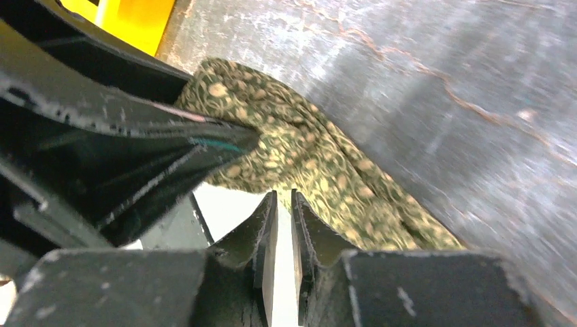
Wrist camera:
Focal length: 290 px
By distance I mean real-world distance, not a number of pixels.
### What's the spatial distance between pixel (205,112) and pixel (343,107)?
about 7.9 centimetres

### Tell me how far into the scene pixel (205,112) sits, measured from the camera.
about 12.5 centimetres

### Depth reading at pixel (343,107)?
about 16.6 centimetres

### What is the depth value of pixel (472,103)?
about 12.4 centimetres

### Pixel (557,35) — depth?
about 10.7 centimetres

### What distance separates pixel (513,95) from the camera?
about 11.5 centimetres

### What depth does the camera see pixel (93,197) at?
about 10.2 centimetres

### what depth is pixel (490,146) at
about 12.0 centimetres

